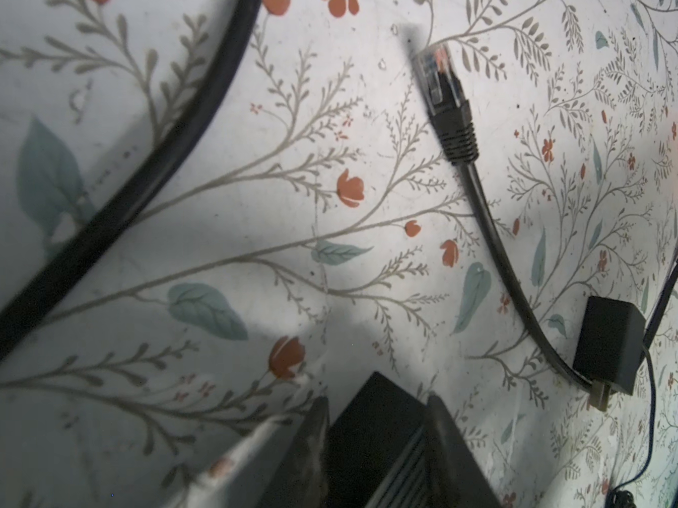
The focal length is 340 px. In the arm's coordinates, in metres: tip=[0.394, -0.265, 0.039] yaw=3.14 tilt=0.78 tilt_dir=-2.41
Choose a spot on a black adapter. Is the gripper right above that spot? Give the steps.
Black adapter: pixel (613, 326)
Where the gripper would land: (332, 388)
Offset right in the image ≈ 0.194 m
Offset up in the image ≈ -0.009 m (measured in the arm's xy plane; from this camera angle, the point appears above the landing spot)
Image right, in the arm's axes = (cos(yaw), sin(yaw)) = (cos(3.14), sin(3.14)) = (-1.000, 0.002)
Image up, in the arm's axes = (-sin(yaw), cos(yaw)) = (-0.002, -1.000)
Move = offset right × image right + offset up × image up = 0.194 × (-1.000, 0.002) + (-0.009) × (-0.002, -1.000) = (-0.194, 0.009) m
Goal = tip + move = (0.394, -0.265) + (-0.194, 0.009) = (0.200, -0.256) m
Distance to move = √((-0.194)² + 0.009²) = 0.194 m
Lined up (within 0.02 m)? 0.194 ≥ 0.02, so no
